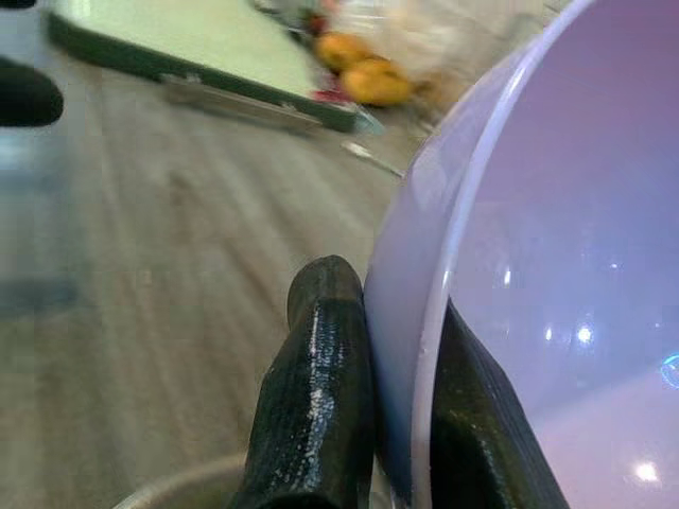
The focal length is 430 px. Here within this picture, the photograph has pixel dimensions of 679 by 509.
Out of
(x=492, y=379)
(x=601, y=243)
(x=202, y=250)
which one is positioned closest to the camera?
(x=492, y=379)

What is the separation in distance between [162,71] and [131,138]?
105mm

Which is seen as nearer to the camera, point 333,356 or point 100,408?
point 333,356

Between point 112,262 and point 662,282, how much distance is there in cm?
21.1

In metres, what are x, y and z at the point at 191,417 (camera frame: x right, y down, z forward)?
(-0.055, 0.062, 0.159)

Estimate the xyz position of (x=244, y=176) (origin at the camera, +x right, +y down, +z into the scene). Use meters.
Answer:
(-0.063, -0.048, 0.288)

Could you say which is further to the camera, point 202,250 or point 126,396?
point 202,250

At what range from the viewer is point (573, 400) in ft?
0.461

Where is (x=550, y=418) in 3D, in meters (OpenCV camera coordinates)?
(0.068, 0.055, 0.139)

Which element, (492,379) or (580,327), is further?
(580,327)

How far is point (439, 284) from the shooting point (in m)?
0.058

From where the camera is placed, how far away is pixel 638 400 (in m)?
0.142

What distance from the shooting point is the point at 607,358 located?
0.469 ft

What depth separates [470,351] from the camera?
6.1 centimetres

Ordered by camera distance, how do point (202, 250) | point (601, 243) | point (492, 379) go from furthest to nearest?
point (202, 250) > point (601, 243) > point (492, 379)

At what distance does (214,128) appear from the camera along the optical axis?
1.032 feet

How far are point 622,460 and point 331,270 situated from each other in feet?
0.415

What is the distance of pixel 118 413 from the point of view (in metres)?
0.149

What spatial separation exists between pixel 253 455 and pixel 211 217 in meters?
0.201

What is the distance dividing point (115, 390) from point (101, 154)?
14.3 cm

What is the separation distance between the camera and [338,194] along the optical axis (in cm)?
33.1

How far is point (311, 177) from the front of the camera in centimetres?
33.0

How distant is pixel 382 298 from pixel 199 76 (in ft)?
1.114
